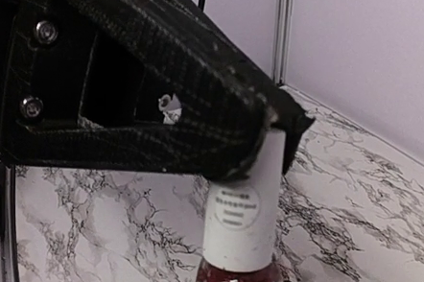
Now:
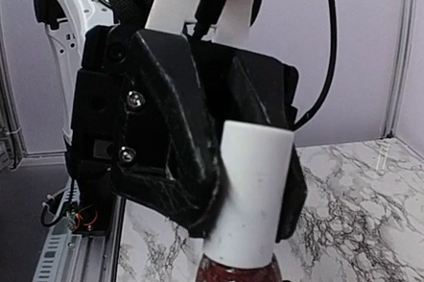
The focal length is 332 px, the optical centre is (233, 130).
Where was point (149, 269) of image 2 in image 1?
[51, 261]
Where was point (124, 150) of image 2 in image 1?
moved
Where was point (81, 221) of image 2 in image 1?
out of view
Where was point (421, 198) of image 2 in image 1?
[322, 139]
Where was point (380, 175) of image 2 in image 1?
hidden
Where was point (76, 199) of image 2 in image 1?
out of view
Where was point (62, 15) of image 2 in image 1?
out of view
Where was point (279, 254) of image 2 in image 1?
[184, 219]
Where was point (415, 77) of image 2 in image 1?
[300, 23]
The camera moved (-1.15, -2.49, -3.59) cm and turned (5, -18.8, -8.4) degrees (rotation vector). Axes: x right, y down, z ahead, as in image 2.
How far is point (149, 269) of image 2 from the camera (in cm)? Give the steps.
Same point in image 1: (51, 261)
Lens distortion: too large to triangulate
Depth ≈ 45.0 cm
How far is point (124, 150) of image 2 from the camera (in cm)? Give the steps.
Same point in image 1: it moved, so can't triangulate
Depth ≈ 11.8 cm
